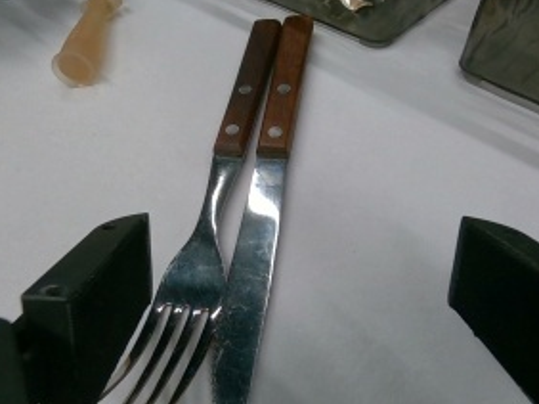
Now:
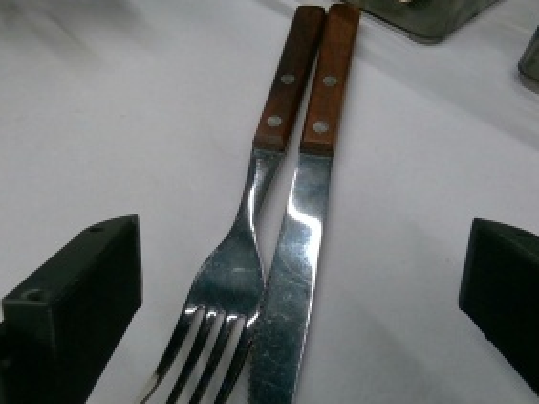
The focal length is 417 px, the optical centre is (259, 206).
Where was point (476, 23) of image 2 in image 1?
[424, 25]
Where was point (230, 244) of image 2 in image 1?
[193, 245]
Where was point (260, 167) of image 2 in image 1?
[221, 173]
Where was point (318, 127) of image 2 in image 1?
[272, 132]
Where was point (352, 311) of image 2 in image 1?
[306, 298]
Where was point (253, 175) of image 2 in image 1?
[214, 180]
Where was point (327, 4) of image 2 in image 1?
[283, 17]
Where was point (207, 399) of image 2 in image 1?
[174, 386]
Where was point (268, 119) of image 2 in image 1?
[227, 128]
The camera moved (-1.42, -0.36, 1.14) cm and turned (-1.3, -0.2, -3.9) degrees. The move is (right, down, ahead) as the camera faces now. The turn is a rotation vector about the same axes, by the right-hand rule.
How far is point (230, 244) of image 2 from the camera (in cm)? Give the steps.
In image 1: (193, 245)
Lens distortion: small
Corrected for the turn = (193, 245) rotated by (1.3, 0.2, 3.9) degrees = (192, 231)
Disparity in x = 192 - 230 = -38 px
Pixels from centre = 192 - 259 = -67 px
Depth = (focal length * move right - pixels from centre * move ahead) / disparity = (417 * (-1.42) - (-67) * 1.14) / (-38) = (-592.14 - (-76.38)) / (-38) = -515.76 / (-38) = 13.6 cm
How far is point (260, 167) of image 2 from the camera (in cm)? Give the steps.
In image 1: (221, 173)
Lens distortion: small
Corrected for the turn = (221, 173) rotated by (1.3, 0.2, 3.9) degrees = (225, 161)
Disparity in x = 225 - 260 = -35 px
Pixels from centre = 225 - 259 = -34 px
Depth = (focal length * move right - pixels from centre * move ahead) / disparity = (417 * (-1.42) - (-34) * 1.14) / (-35) = (-592.14 - (-38.76)) / (-35) = -553.38 / (-35) = 15.8 cm
